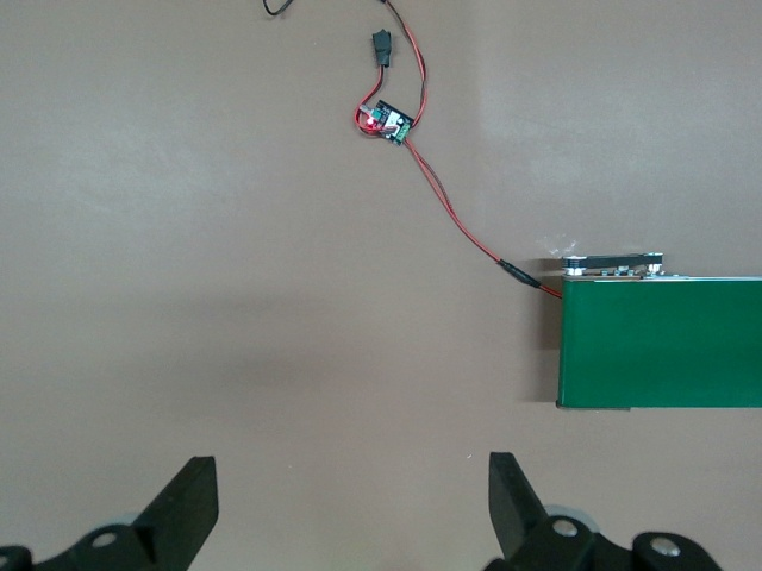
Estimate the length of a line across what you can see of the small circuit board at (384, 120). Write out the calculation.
Actual span ≈ 5.1 cm
Endpoints: (371, 112), (408, 134)
Apparent span = √((408 - 371)² + (134 - 112)²) = 43 px
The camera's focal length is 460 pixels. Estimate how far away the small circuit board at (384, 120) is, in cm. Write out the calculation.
Depth = focal length · actual span / apparent span = 460 · 5.1 / 43 = 54.6 cm
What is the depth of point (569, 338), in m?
0.524
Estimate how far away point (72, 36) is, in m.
0.565
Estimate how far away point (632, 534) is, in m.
0.630
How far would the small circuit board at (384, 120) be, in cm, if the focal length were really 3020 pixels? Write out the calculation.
Depth = focal length · actual span / apparent span = 3020 · 5.1 / 43 = 358.2 cm
